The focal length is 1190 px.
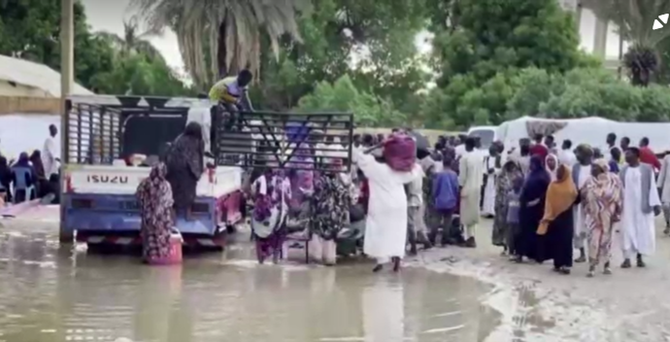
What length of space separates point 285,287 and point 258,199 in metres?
2.33

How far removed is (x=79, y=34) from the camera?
41031 millimetres

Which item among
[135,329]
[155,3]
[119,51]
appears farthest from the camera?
[119,51]

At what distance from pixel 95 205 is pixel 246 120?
2.23m

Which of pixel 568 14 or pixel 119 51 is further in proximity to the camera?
pixel 119 51

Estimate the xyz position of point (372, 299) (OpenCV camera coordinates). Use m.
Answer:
(0.38, 1.32, 12.16)

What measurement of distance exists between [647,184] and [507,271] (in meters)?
2.41

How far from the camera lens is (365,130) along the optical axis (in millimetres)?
30734

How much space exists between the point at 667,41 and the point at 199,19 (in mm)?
20585

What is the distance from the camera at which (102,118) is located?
54.7 feet

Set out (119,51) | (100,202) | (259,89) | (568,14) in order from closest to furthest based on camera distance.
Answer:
(100,202)
(568,14)
(259,89)
(119,51)

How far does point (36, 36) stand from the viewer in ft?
122

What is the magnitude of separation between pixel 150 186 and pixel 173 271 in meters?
1.08

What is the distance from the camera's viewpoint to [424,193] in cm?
1727

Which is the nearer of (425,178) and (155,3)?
(425,178)

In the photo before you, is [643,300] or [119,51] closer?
[643,300]

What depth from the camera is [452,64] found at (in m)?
42.5

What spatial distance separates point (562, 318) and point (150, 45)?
5399cm

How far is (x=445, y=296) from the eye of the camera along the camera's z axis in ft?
41.1

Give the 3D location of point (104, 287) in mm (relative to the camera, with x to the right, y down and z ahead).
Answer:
(-2443, 1229, 12594)

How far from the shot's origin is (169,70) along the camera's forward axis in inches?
2098

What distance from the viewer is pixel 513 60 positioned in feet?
133

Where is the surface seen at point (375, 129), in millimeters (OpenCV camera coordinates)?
(1110, -1137, 32750)
